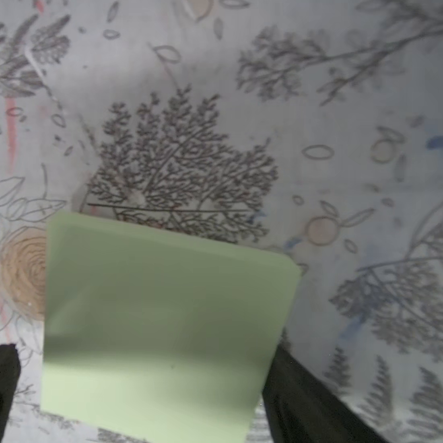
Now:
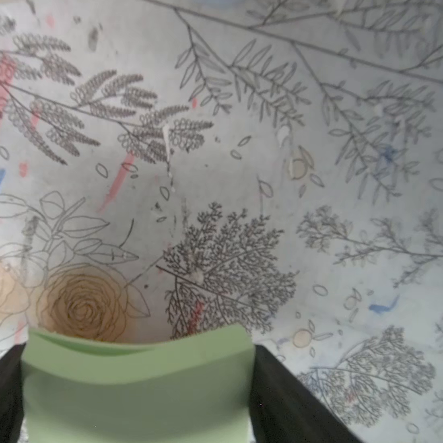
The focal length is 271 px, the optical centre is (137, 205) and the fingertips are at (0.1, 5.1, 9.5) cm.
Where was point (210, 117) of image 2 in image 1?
[62, 9]
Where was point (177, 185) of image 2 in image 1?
[67, 106]
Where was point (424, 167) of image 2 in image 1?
out of view
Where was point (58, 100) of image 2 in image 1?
out of view
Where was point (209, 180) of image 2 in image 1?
[97, 81]
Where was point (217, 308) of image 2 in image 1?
[177, 227]
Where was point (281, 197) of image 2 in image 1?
[193, 53]
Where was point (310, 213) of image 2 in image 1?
[246, 52]
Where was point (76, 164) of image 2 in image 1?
out of view
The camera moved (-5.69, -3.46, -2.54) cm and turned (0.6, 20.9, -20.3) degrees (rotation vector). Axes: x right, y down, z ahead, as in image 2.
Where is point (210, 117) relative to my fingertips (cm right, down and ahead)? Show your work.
Same point in image 1: (62, 9)
Lens distortion: small
With the camera's turn undone = (62, 9) rotated by (-0.6, -20.9, 20.3) degrees = (31, -46)
Disparity in x = 31 - 210 = -179 px
Pixels from centre = 31 - 137 = -106 px
Depth = (focal length * move right - pixels from centre * move ahead) / disparity = (271 * (-5.69) - (-106) * (-2.54)) / (-179) = (-1541.99 - 269.24) / (-179) = -1811.23 / (-179) = 10.1 cm
Right of the camera ≈ 2.7 cm
Down from the camera ≈ -3.1 cm
From the fingertips = (right, down, depth) - fingertips = (2.7, -3.1, 10.1) - (0.1, 5.1, 9.5) = (2.6, -8.2, 0.6) cm
If I closed now, would that point be between the fingertips? no
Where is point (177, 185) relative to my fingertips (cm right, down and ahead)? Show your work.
Same point in image 1: (67, 106)
Lens distortion: small
With the camera's turn undone = (67, 106) rotated by (-0.6, -20.9, 20.3) degrees = (-4, 55)
Disparity in x = -4 - 177 = -181 px
Pixels from centre = -4 - 137 = -141 px
Depth = (focal length * move right - pixels from centre * move ahead) / disparity = (271 * (-5.69) - (-141) * (-2.54)) / (-181) = (-1541.99 - 358.14) / (-181) = -1900.13 / (-181) = 10.5 cm
Right of the camera = (x - centre x) * depth / focal length = (177 - 137) * 10.5 / 271 = 1.5 cm
Down from the camera = (y - centre y) * depth / focal length = (185 - 205) * 10.5 / 271 = -0.8 cm
From the fingertips = (right, down, depth) - fingertips = (1.5, -0.8, 10.5) - (0.1, 5.1, 9.5) = (1.4, -5.9, 1.0) cm
If I closed now, would that point be between the fingertips? no
